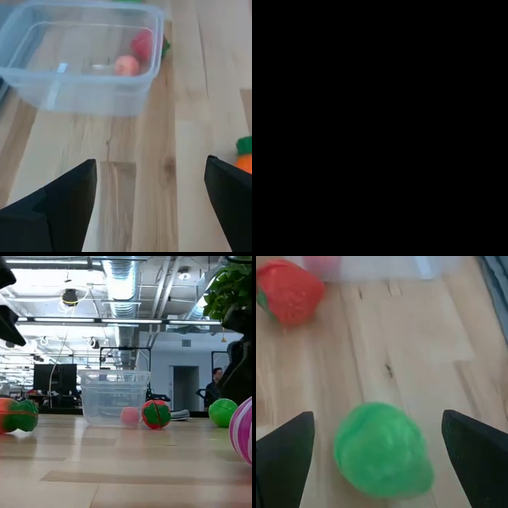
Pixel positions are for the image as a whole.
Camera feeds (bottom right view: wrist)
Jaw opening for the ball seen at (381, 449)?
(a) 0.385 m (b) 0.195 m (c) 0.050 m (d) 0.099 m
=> (c) 0.050 m
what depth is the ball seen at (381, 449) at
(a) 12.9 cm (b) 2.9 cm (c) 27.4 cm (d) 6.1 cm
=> (a) 12.9 cm
